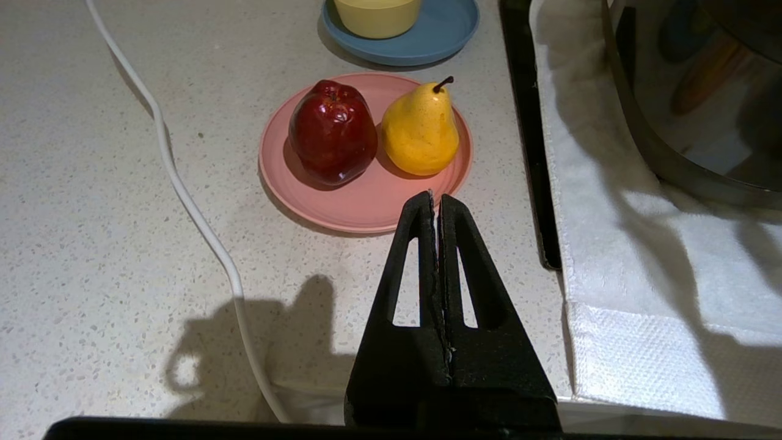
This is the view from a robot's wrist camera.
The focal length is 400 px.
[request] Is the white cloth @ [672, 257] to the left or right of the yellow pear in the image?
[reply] Right
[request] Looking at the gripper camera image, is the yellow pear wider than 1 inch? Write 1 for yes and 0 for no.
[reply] 1
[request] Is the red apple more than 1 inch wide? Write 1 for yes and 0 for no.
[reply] 1
